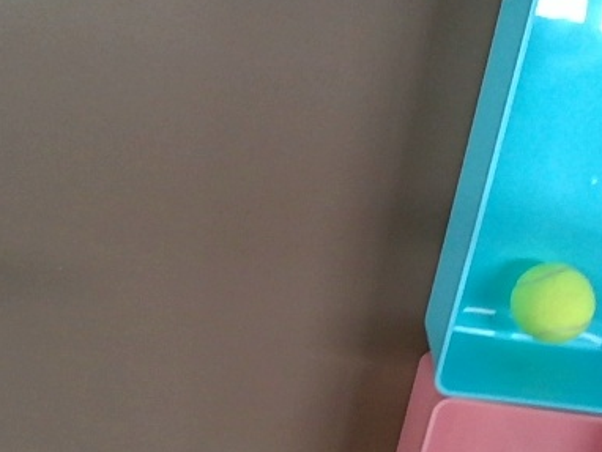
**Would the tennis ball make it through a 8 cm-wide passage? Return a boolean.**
True

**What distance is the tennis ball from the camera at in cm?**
47.7 cm

